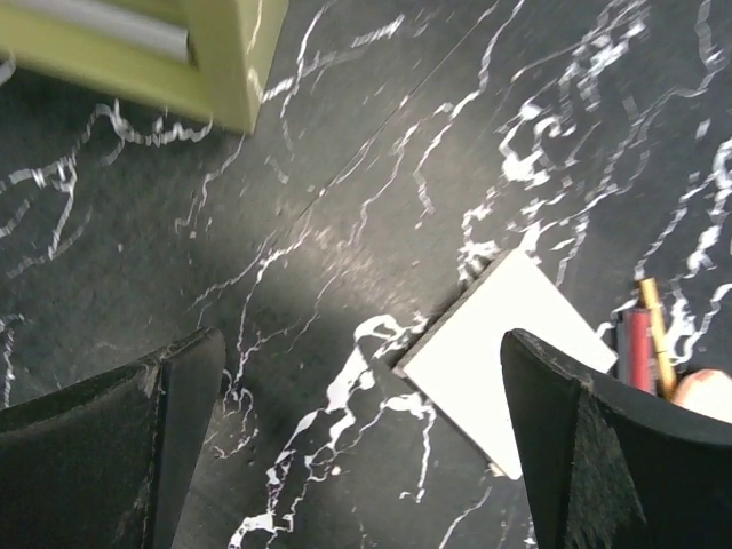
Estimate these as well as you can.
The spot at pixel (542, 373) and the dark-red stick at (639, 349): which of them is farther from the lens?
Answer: the dark-red stick at (639, 349)
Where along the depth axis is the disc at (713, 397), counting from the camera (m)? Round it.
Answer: 0.25 m
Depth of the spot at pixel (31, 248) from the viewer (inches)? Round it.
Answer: 8 in
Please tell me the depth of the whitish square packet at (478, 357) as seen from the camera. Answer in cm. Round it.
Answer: 23 cm
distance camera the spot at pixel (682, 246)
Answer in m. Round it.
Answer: 0.27 m
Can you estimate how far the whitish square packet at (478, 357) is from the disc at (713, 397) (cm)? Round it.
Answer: 14 cm
